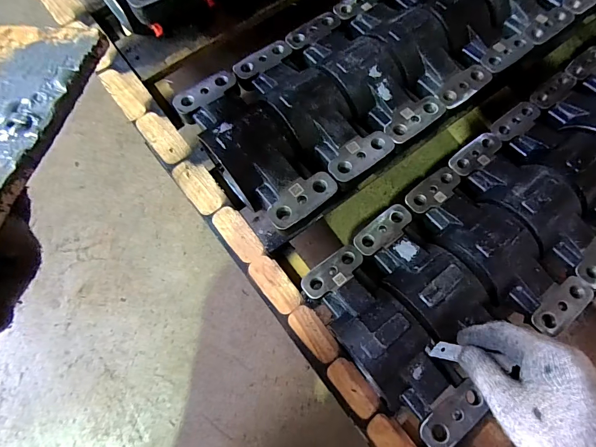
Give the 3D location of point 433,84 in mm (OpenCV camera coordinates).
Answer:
(175, -179, 426)

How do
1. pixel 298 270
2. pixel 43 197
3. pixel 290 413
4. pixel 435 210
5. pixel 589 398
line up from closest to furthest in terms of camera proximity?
pixel 589 398, pixel 435 210, pixel 298 270, pixel 290 413, pixel 43 197

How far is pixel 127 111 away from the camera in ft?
1.649

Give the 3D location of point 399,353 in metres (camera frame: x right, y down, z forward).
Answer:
(0.106, 0.135, 0.349)

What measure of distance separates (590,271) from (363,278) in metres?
0.268

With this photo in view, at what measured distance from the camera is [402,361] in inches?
13.70

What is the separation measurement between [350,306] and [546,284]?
0.740 feet

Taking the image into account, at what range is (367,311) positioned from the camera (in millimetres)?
377

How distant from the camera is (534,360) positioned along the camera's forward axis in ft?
0.850

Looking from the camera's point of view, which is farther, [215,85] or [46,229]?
[46,229]

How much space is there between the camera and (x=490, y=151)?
0.448 m

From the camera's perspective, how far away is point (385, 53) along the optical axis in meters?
0.412

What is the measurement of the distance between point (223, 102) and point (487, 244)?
1.169 ft

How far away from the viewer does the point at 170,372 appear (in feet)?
1.822

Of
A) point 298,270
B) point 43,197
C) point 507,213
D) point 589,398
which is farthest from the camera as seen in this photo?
point 43,197

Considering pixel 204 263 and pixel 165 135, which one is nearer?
pixel 165 135

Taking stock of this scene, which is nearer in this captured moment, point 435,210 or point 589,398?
point 589,398

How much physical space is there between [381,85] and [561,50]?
1.831 feet

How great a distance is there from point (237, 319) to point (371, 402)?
9.61 inches

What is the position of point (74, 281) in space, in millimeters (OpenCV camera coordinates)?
(-343, 90, 580)

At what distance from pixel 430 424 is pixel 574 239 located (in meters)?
0.271

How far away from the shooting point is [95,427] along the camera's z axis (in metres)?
0.543

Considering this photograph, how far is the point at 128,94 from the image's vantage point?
0.509 meters
